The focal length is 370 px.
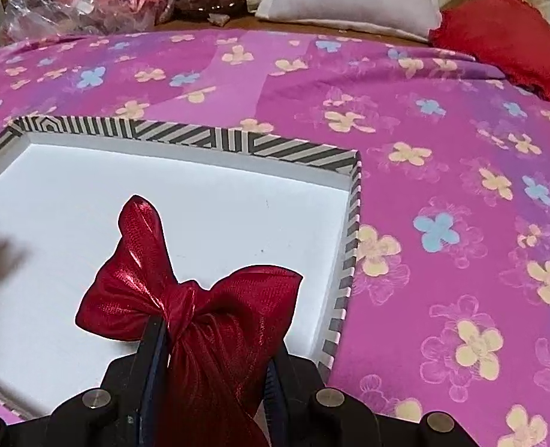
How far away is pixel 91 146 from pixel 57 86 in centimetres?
22.9

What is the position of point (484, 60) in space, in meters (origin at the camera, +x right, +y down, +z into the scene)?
(0.366, -0.268, 0.508)

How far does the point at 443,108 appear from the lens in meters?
0.387

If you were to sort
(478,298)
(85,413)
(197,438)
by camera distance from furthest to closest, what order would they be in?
(478,298) → (197,438) → (85,413)

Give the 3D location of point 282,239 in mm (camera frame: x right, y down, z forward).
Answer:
(5, 10, 239)

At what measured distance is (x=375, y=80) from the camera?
40.6cm

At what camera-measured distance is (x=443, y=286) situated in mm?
219

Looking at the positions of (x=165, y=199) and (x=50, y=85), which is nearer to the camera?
(x=165, y=199)

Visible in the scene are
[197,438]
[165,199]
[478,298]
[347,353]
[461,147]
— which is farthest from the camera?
[461,147]

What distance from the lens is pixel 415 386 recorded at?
174 millimetres

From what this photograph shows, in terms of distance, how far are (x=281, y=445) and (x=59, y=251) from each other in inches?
8.55

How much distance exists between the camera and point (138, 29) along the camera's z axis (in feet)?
2.111

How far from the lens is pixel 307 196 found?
0.267 metres

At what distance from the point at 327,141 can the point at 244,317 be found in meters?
0.251

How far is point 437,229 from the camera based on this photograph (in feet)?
0.831

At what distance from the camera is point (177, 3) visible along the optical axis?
71.2cm

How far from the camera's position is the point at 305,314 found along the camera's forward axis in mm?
202

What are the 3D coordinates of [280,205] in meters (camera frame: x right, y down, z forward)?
(0.004, -0.013, 0.260)

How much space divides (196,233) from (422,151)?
218 mm

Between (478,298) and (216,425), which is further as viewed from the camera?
(478,298)

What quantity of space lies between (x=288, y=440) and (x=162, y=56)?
52.5 cm

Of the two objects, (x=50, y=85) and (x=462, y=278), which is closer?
(x=462, y=278)

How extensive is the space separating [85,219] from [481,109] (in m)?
0.448
